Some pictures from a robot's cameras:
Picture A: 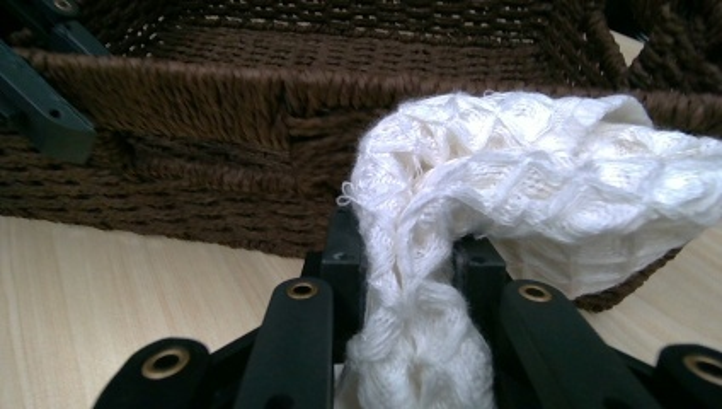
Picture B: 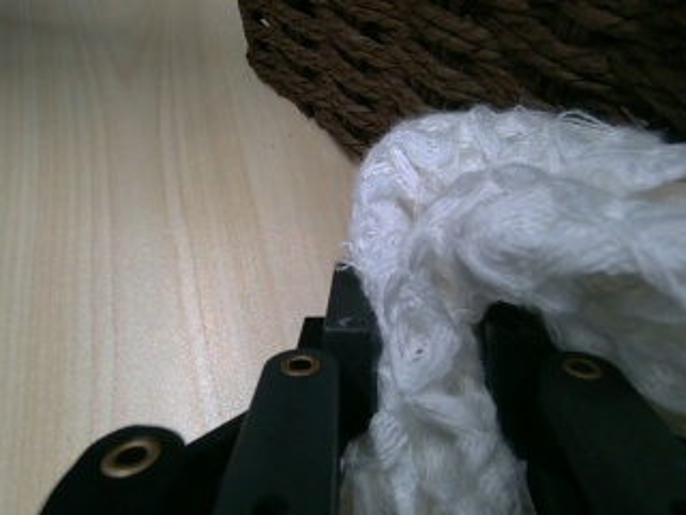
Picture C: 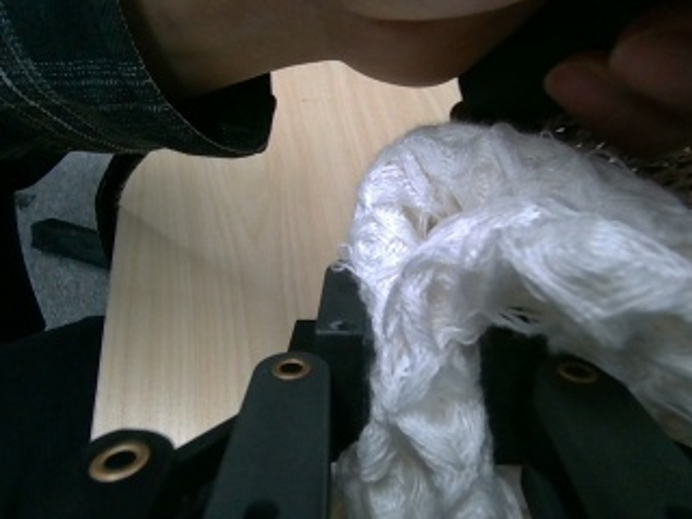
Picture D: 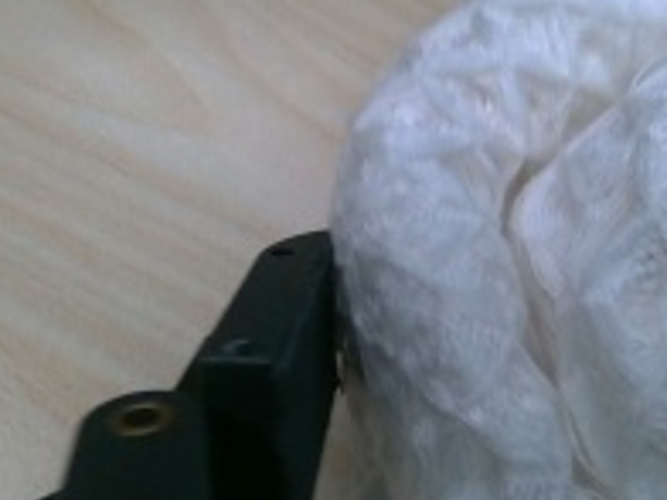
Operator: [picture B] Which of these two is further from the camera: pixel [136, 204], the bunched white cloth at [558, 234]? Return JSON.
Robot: {"result": "pixel [136, 204]"}
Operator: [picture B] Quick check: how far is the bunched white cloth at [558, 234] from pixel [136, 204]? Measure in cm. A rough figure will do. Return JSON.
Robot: {"result_cm": 13}
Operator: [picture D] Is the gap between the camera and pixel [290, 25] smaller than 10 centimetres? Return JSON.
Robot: {"result": false}
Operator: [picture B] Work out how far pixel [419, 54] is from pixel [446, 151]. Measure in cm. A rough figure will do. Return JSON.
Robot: {"result_cm": 4}
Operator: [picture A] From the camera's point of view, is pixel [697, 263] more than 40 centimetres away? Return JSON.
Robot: {"result": false}
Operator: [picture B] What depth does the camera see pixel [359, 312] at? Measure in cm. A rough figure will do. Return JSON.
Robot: {"result_cm": 8}
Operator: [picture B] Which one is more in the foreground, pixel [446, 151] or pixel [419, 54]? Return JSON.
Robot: {"result": "pixel [446, 151]"}
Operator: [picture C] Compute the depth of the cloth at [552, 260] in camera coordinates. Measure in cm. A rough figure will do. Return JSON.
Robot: {"result_cm": 6}
